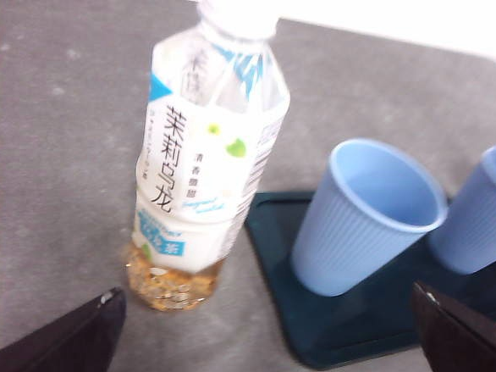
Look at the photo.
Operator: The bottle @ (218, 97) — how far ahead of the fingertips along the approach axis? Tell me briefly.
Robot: Something like 5.2 centimeters.
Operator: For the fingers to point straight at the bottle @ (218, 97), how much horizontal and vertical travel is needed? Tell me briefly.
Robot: 2.1 centimeters left and 5.7 centimeters up should do it.
